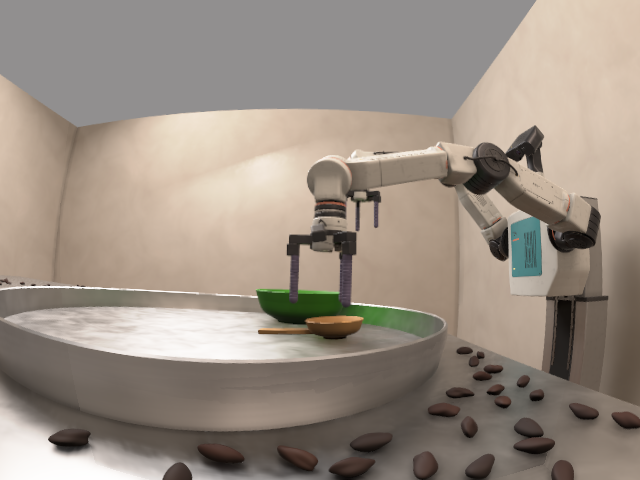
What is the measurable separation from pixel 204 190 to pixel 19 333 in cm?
281.1

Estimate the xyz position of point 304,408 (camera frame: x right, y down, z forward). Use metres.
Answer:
(-0.013, 0.143, 0.256)

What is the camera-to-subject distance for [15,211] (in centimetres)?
220.3

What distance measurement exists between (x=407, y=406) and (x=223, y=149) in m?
2.96

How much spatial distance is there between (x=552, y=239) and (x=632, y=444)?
844mm

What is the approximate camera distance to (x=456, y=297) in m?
2.69

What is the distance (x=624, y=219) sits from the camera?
0.91m

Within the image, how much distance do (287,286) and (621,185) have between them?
241.4cm

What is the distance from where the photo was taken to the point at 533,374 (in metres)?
0.37

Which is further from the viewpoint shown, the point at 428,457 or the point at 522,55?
the point at 522,55

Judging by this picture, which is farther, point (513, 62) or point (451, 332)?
point (451, 332)

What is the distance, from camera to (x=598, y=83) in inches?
38.12

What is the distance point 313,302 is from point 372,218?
2066 millimetres

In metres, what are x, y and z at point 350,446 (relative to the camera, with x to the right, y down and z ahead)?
(0.023, 0.155, 0.215)

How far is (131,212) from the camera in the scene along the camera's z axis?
2.85 m

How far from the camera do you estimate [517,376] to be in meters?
0.37

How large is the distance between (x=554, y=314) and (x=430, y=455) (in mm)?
1160

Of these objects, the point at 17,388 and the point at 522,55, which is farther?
the point at 522,55

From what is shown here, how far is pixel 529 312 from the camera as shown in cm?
159.5

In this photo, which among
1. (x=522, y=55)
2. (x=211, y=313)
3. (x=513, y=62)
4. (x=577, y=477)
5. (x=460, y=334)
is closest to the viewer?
(x=577, y=477)

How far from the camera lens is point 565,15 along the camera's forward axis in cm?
106.5

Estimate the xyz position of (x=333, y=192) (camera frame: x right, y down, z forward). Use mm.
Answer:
(26, -91, 629)

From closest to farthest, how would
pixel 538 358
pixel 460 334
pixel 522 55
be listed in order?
pixel 538 358, pixel 522 55, pixel 460 334
